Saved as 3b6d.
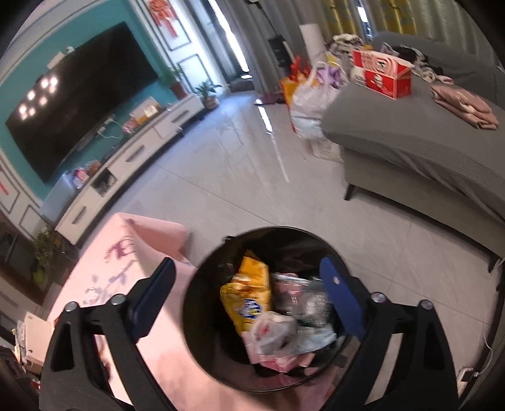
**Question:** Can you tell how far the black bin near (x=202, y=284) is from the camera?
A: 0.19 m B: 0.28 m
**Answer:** B

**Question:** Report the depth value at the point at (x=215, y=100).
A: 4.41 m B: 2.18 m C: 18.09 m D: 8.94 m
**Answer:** B

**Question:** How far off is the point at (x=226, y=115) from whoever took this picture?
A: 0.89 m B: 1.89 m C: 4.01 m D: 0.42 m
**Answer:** B

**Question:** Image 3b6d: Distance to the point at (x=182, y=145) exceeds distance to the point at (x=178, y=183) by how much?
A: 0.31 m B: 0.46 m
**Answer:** B

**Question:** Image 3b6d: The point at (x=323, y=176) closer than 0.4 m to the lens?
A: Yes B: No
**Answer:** B

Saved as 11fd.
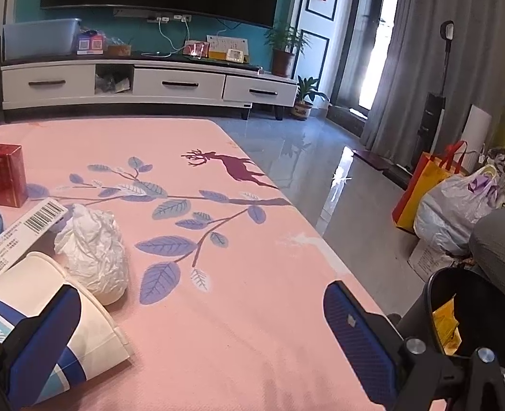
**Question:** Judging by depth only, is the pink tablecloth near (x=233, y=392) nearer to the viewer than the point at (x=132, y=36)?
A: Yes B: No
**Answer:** A

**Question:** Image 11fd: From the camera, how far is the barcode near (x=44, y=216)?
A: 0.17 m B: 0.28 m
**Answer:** A

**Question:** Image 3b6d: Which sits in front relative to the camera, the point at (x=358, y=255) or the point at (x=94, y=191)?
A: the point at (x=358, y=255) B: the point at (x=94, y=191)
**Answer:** A

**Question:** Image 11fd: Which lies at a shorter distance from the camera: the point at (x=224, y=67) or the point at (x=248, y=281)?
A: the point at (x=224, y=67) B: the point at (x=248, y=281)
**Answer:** B

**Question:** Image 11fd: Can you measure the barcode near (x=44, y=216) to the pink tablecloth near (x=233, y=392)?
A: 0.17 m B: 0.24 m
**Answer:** A

